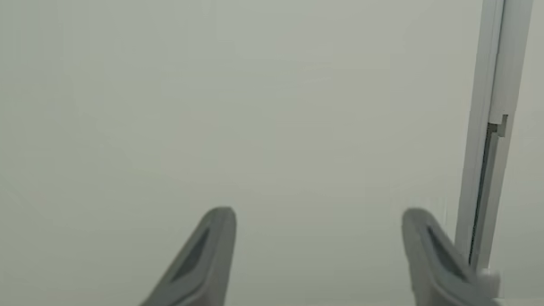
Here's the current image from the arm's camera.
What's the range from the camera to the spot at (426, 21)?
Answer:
591 millimetres
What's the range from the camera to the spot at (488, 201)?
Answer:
652 millimetres
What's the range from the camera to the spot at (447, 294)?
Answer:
72 millimetres
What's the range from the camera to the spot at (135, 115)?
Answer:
657 millimetres
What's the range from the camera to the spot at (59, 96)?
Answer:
658 millimetres
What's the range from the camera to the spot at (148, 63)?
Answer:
636 millimetres
